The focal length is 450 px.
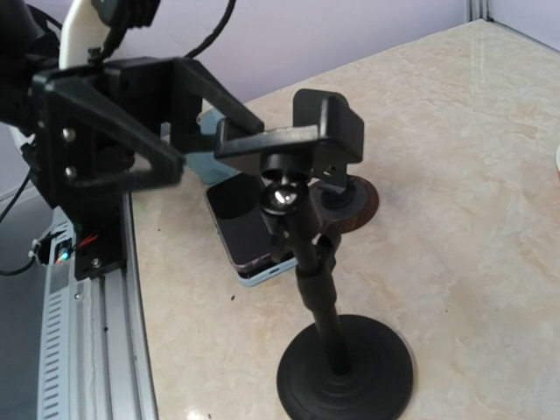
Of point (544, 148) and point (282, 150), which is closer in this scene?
point (282, 150)

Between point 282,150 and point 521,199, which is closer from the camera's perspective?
point 282,150

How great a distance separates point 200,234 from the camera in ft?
1.74

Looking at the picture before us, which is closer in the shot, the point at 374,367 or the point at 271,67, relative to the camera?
the point at 374,367

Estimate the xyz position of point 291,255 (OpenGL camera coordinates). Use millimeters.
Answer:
(16, -47, -454)

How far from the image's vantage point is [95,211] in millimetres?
564

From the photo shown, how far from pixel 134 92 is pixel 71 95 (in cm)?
6.6

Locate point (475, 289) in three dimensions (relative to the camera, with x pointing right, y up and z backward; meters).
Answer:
(0.182, -0.072, -0.382)

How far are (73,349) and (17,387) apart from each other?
0.08 metres

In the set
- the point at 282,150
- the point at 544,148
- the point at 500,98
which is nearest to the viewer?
the point at 282,150

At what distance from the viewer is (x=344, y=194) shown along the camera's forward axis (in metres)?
0.49

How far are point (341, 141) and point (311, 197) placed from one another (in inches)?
1.37

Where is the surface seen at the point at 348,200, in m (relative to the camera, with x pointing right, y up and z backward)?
(0.081, 0.010, -0.492)

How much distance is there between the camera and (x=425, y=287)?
39.9cm

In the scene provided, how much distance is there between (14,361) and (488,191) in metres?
0.57

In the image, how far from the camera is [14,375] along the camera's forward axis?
437 millimetres

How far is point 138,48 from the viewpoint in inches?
26.88

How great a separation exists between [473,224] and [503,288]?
8.3 centimetres

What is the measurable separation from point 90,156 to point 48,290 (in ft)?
1.24

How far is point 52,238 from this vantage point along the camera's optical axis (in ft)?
2.00

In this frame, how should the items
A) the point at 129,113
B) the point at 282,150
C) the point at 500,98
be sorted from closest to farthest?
the point at 282,150
the point at 129,113
the point at 500,98

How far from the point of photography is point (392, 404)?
1.039 ft

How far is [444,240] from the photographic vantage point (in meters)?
0.43
